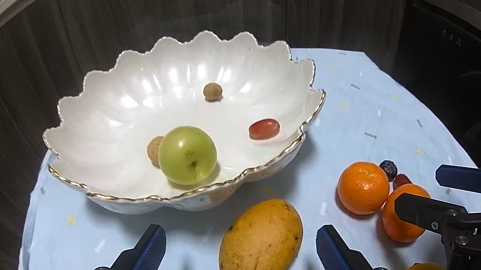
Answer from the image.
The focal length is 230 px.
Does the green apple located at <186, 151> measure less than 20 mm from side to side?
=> No.
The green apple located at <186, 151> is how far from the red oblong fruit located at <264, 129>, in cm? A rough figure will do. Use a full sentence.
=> The distance of the red oblong fruit located at <264, 129> from the green apple located at <186, 151> is about 8 cm.
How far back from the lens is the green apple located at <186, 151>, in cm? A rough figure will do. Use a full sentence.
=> From where the picture was taken, the green apple located at <186, 151> is about 17 cm away.
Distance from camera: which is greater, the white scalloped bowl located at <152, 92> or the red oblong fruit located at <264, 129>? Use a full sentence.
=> Of the white scalloped bowl located at <152, 92> and the red oblong fruit located at <264, 129>, the more distant from the viewpoint is the white scalloped bowl.
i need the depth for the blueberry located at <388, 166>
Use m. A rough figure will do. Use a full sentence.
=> The blueberry located at <388, 166> has a depth from the camera of 0.19 m.
